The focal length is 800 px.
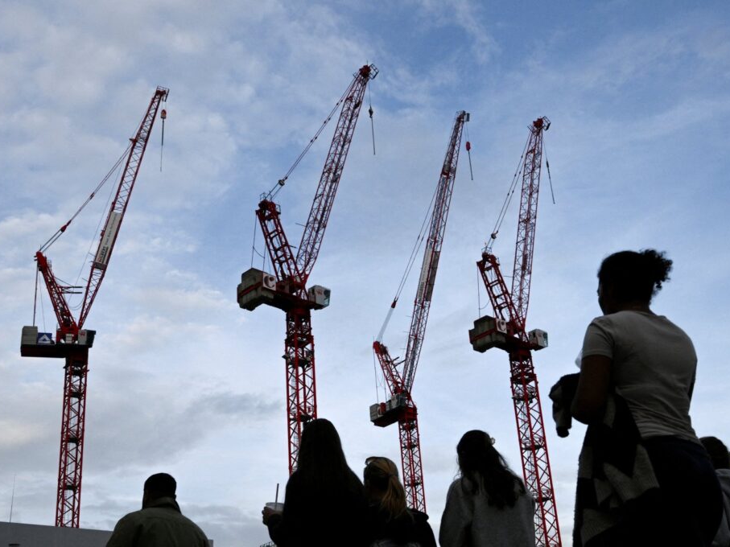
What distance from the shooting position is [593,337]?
11.6ft

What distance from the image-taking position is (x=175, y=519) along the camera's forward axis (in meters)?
6.06

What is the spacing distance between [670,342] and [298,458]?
226 centimetres

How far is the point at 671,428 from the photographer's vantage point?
11.3ft

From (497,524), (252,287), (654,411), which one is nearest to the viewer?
(654,411)

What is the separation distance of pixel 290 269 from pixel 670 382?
2515 inches

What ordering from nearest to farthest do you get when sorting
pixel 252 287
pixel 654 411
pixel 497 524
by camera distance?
pixel 654 411
pixel 497 524
pixel 252 287

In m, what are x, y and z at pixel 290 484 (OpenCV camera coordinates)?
(-0.43, 1.22, 4.62)

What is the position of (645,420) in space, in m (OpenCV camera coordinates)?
(1.19, 0.62, 3.42)

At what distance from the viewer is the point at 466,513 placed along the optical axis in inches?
202

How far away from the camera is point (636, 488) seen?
3226mm

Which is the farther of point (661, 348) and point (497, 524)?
point (497, 524)

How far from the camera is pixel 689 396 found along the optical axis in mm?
3672

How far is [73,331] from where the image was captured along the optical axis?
69.9 meters

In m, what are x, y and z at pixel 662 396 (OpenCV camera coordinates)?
(1.29, 0.53, 3.50)

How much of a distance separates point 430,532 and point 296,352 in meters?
60.8

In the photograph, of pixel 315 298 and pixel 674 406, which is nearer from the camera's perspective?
pixel 674 406

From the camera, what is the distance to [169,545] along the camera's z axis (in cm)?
590

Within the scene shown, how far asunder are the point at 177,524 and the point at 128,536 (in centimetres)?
38

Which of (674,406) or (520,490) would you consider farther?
(520,490)

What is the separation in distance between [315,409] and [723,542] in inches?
2459

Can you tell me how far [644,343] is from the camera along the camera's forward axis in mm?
3573

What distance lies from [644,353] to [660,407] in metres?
0.24
